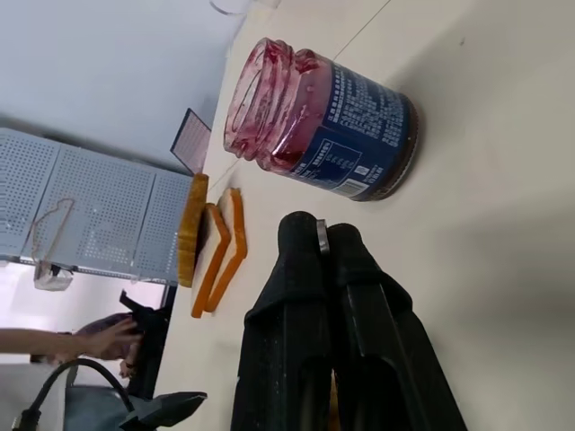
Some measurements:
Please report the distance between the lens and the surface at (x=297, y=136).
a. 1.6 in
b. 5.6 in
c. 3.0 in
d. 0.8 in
b
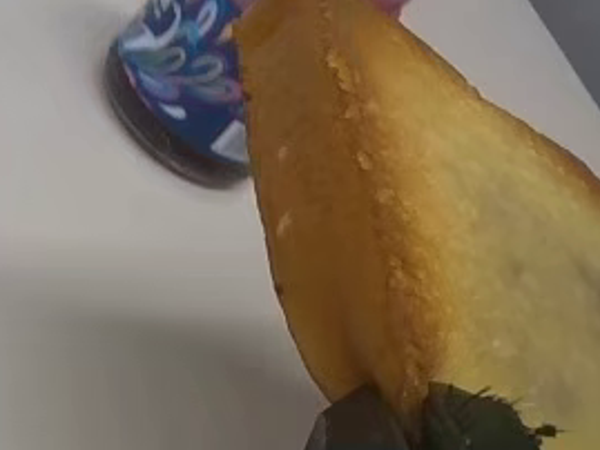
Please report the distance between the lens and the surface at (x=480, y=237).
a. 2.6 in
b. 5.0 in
b
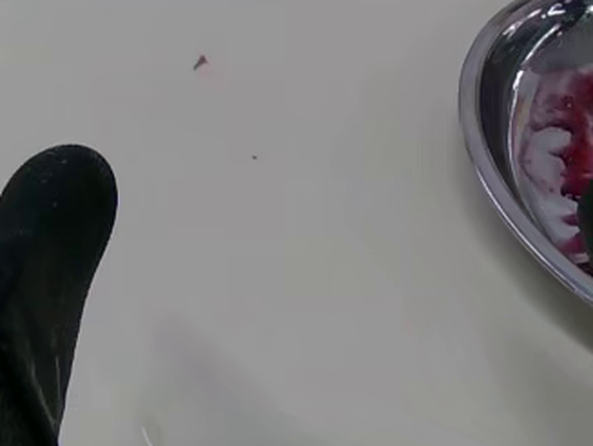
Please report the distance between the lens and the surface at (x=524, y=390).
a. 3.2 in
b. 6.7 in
b
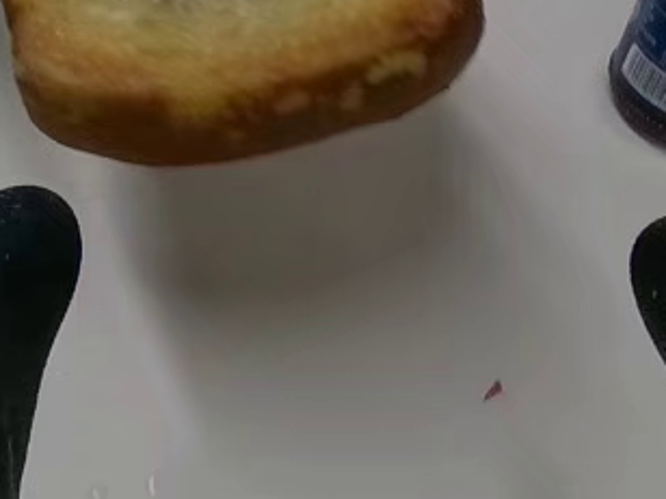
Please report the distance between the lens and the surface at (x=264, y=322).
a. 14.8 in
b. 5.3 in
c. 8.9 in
c
